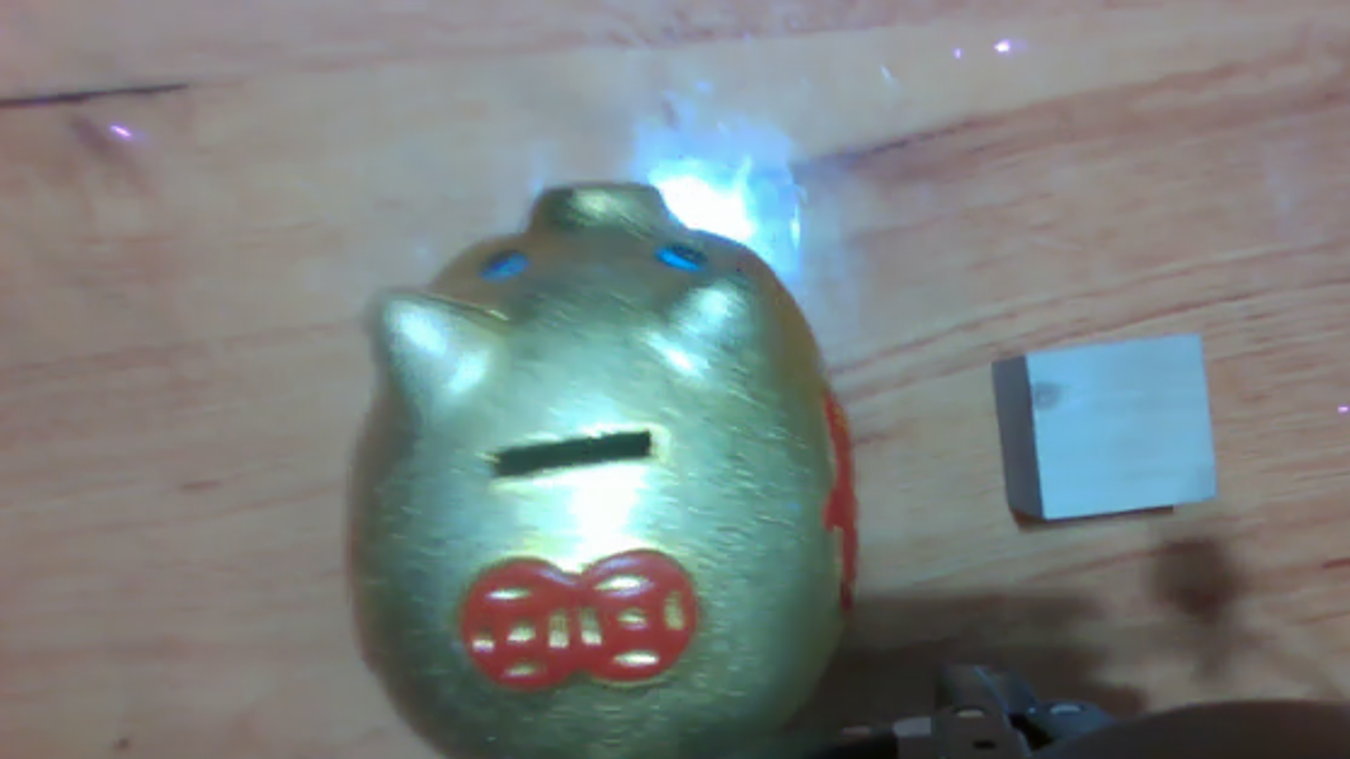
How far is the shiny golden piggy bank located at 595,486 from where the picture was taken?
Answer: 23.8 cm
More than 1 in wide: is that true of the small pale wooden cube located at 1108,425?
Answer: yes
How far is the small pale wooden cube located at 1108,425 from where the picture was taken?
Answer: 31.4 cm
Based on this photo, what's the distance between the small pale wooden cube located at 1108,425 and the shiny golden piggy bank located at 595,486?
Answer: 15.4 cm
